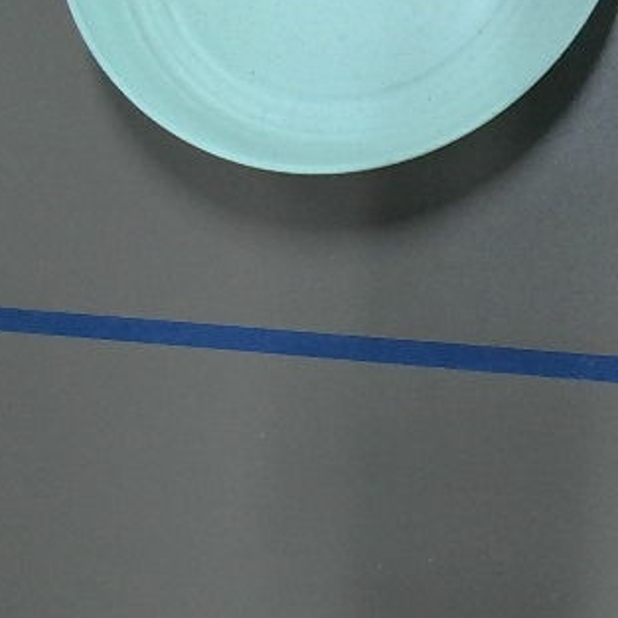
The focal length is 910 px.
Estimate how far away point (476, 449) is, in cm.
36.3
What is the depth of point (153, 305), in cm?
38.5
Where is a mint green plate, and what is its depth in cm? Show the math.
Location: (293, 40)
Edges: (87, 42), (569, 42)
Span in pixels = 569 - 87 = 482 px
True span ≈ 18.9 cm
Distance = focal length × true span / span in pixels = 910 × 18.9 / 482 = 35.7 cm
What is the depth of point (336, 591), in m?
0.369
